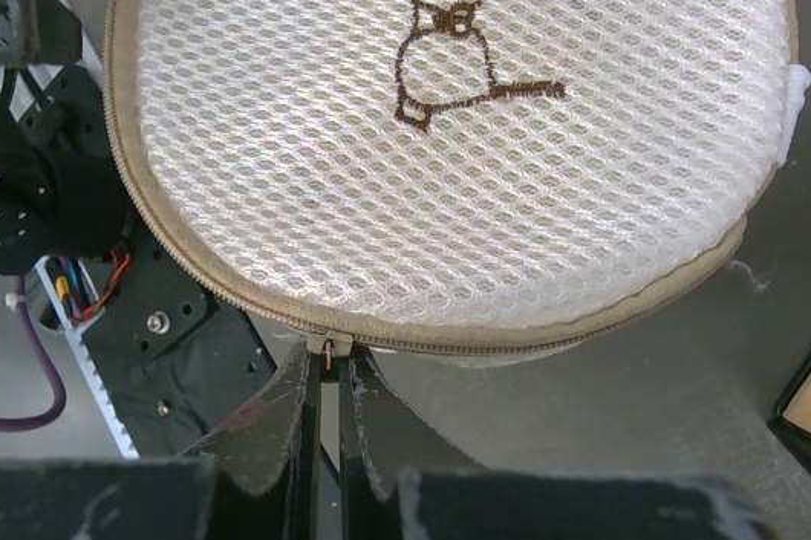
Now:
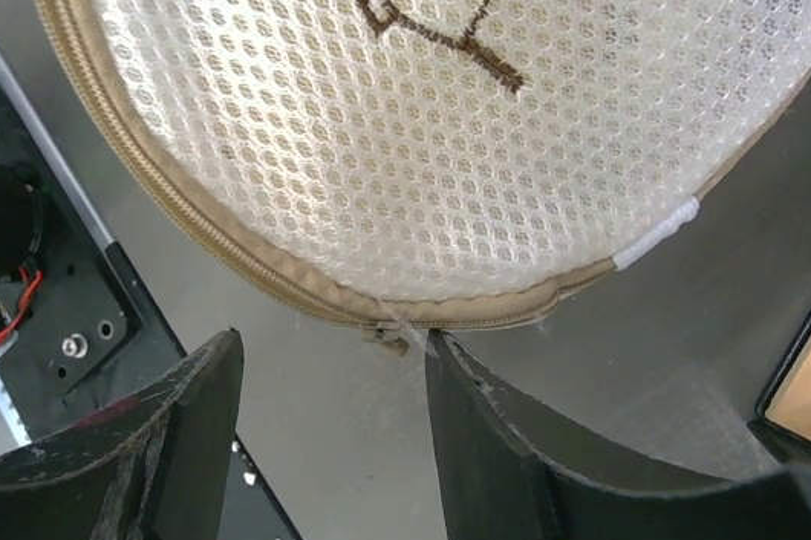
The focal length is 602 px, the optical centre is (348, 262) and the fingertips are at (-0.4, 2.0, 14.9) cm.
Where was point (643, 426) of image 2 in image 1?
[672, 420]
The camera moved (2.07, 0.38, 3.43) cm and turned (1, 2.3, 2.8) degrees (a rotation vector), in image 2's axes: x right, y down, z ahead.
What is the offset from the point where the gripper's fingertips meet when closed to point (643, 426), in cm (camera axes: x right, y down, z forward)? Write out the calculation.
Same point in image 1: (672, 420)
Lens distortion: small
Corrected for the turn = (672, 420) rotated by (-1, -2.3, -2.8) degrees = (650, 413)
Disparity in y = 413 - 426 = -13 px
Pixels from centre = 413 - 262 = 151 px
Depth = (focal length · move down - pixels from centre · move ahead) / disparity = (602 · 0.38 - 151 · 3.43) / (-13) = (228.76 - 517.93) / (-13) = -289.17 / (-13) = 22.2 cm
Right of the camera = (x - centre x) · depth / focal length = (643 - 348) · 22.2 / 602 = 10.9 cm
Down from the camera = (y - centre y) · depth / focal length = (426 - 262) · 22.2 / 602 = 6.0 cm
Offset = (right, down, depth) - fingertips = (10.9, 6.0, 22.2) - (-0.4, 2.0, 14.9) = (11.3, 4.0, 7.3) cm
Between the fingers? no
